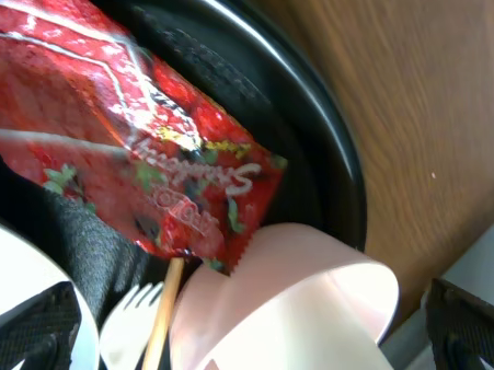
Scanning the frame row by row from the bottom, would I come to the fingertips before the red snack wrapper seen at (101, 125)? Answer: yes
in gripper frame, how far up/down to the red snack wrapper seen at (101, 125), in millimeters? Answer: 39 mm up
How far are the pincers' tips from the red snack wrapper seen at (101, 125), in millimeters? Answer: 65 mm
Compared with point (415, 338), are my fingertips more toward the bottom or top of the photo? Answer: top
